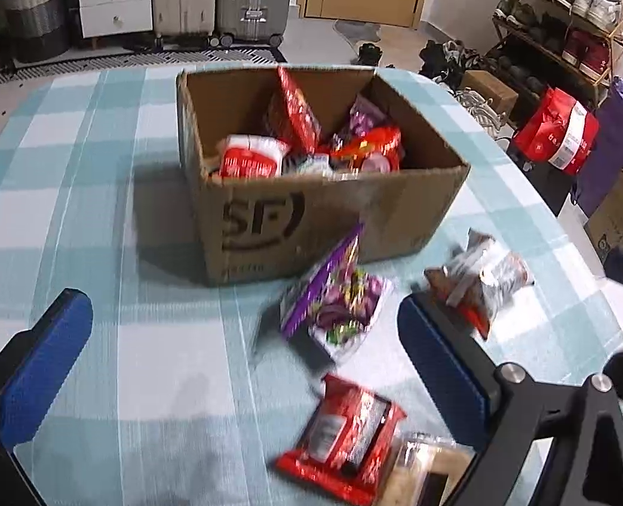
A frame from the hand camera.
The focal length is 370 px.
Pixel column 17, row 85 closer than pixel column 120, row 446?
No.

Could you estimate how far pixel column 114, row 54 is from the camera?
About 61.9 inches.

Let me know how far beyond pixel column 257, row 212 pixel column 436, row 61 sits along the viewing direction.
About 70.6 inches.

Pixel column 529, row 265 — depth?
About 16.1 inches.

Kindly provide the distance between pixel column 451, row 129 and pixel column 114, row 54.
About 73.0 inches.

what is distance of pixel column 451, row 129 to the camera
About 22.4 inches.

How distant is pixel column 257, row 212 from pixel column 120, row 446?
About 8.0 inches.

